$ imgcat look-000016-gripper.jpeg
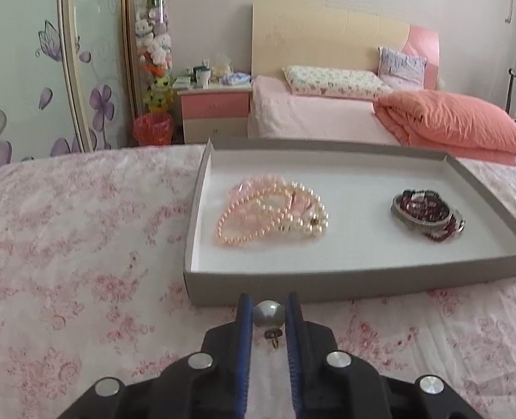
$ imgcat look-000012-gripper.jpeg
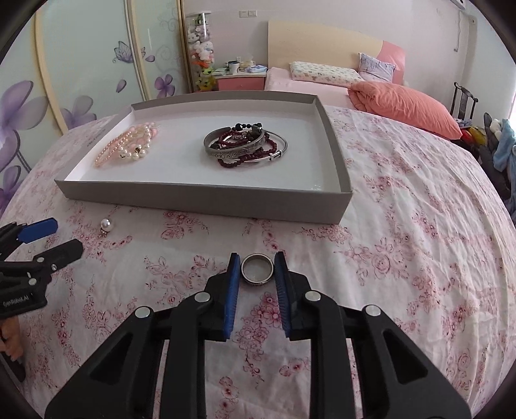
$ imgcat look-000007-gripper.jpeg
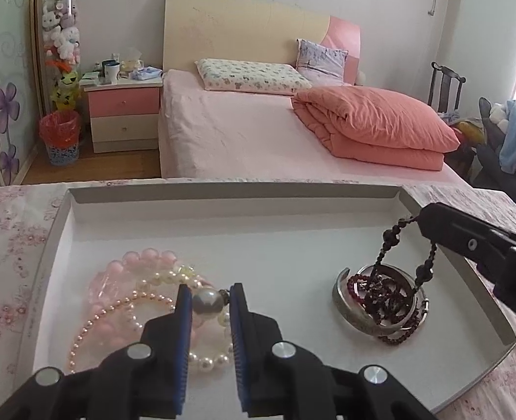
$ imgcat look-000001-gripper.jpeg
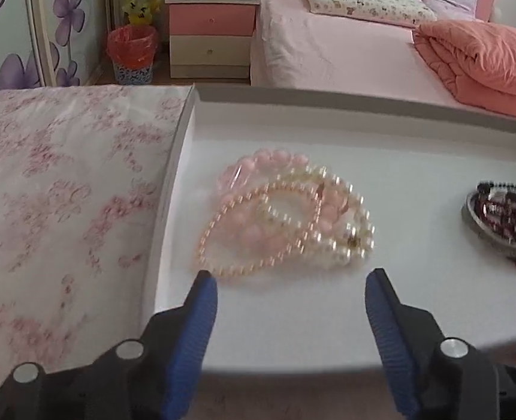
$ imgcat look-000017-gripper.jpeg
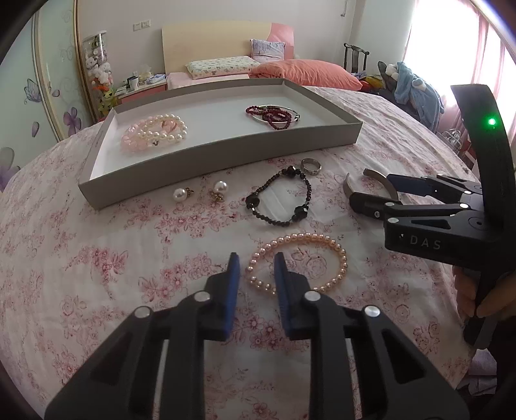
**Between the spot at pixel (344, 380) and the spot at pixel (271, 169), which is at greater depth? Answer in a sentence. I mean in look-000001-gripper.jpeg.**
When the spot at pixel (344, 380) and the spot at pixel (271, 169) are compared by camera distance, the farther is the spot at pixel (271, 169).

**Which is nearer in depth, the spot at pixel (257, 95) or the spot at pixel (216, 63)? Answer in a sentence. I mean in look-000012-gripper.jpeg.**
Out of the spot at pixel (257, 95) and the spot at pixel (216, 63), closest to the camera is the spot at pixel (257, 95).

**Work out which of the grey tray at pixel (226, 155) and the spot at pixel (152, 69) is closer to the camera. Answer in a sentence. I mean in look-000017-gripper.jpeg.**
Measured from the camera, the closer of the grey tray at pixel (226, 155) and the spot at pixel (152, 69) is the grey tray at pixel (226, 155).

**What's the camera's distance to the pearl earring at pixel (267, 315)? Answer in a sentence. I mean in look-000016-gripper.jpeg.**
The picture puts the pearl earring at pixel (267, 315) at a depth of 11.8 cm.

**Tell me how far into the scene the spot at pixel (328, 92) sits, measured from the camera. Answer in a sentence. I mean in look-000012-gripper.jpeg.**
The spot at pixel (328, 92) appears at a camera distance of 119.6 cm.

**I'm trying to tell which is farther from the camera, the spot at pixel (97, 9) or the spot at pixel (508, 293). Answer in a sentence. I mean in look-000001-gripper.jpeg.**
Of the spot at pixel (97, 9) and the spot at pixel (508, 293), the more distant from the viewpoint is the spot at pixel (97, 9).

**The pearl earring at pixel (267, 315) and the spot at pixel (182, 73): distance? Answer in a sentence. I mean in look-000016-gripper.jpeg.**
The estimated distance from the spot at pixel (182, 73) to the pearl earring at pixel (267, 315) is 225.6 cm.

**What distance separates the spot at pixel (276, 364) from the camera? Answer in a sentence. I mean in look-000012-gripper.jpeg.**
The distance from the camera to the spot at pixel (276, 364) is 8.7 cm.

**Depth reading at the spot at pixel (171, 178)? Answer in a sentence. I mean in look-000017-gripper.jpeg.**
The range from the camera to the spot at pixel (171, 178) is 16.5 cm.

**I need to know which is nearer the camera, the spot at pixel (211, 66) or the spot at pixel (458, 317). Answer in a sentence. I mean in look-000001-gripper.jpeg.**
Comparing how far the spot at pixel (211, 66) and the spot at pixel (458, 317) are from the camera, the nearer is the spot at pixel (458, 317).

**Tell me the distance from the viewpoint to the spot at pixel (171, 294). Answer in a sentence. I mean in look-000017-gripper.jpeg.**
The spot at pixel (171, 294) sits 11.2 cm from the camera.

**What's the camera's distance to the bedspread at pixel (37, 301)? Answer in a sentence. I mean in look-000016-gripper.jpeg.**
From the look of it, the bedspread at pixel (37, 301) is 19.1 cm from the camera.

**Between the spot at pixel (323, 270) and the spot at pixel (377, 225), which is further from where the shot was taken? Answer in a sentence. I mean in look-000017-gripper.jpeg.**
From the camera's viewpoint, the farther of the spot at pixel (377, 225) and the spot at pixel (323, 270) is the spot at pixel (377, 225).

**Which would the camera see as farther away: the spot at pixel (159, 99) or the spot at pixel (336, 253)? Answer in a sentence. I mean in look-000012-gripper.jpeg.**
Checking the spot at pixel (159, 99) against the spot at pixel (336, 253), the farther from the camera turns out to be the spot at pixel (159, 99).

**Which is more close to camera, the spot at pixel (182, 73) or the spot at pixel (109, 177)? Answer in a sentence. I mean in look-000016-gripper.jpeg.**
Looking at the spot at pixel (182, 73) and the spot at pixel (109, 177), the camera sits closer to the spot at pixel (109, 177).

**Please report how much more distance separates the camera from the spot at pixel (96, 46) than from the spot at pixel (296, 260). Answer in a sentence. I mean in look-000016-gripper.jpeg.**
The additional distance from the camera to the spot at pixel (96, 46), beyond the spot at pixel (296, 260), is 114.6 cm.

